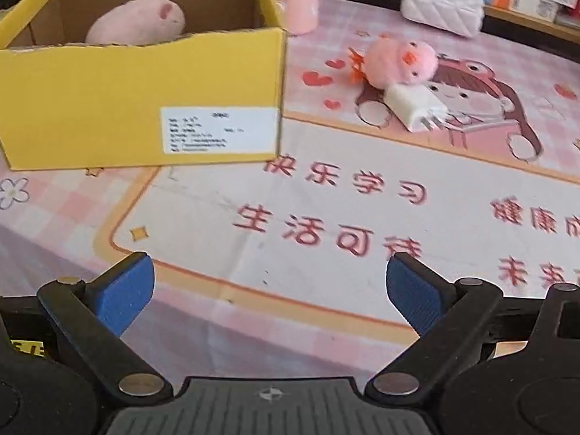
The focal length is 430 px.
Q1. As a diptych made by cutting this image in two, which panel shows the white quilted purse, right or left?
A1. right

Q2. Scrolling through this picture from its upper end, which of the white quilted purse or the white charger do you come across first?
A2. the white quilted purse

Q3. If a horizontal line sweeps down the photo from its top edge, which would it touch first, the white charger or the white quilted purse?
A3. the white quilted purse

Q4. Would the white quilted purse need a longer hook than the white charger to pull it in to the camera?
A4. yes

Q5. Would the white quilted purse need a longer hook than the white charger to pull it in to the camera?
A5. yes

